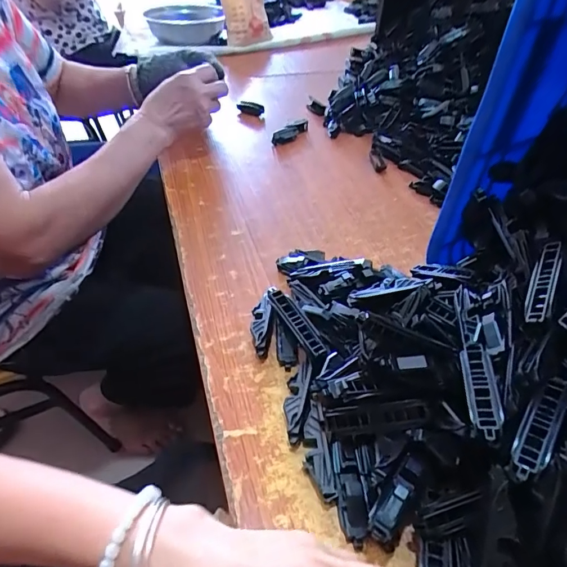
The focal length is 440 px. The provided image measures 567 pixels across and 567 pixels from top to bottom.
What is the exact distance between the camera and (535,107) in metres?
0.38

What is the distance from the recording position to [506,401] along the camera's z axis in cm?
29.5

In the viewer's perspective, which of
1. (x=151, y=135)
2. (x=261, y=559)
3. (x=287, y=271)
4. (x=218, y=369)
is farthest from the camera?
(x=151, y=135)

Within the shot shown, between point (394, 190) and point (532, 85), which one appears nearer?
point (532, 85)

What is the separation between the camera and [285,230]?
1.761 feet

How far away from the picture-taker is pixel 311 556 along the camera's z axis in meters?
0.24

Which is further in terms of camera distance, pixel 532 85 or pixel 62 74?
pixel 62 74

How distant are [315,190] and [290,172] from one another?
0.06 metres

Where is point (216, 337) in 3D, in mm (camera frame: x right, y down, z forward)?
(-64, 52, 423)

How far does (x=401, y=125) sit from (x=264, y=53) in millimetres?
458

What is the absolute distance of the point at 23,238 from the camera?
49.1 cm

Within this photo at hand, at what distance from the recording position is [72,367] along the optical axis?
68.1 centimetres

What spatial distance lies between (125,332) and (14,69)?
1.395 feet

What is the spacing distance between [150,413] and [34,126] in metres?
0.55

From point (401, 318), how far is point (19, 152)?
0.53m

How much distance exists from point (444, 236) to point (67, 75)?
681mm

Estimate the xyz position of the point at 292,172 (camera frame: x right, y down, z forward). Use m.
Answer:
(0.014, -0.162, 0.648)

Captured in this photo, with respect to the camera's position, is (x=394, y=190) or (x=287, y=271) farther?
(x=394, y=190)

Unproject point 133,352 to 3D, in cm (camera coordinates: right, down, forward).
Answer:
(-22.8, 10.4, 67.0)

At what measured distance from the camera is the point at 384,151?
0.68 meters

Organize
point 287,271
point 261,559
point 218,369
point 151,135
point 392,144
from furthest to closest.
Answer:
point 392,144 > point 151,135 > point 287,271 > point 218,369 > point 261,559

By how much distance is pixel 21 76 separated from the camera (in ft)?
2.18

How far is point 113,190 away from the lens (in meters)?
0.55
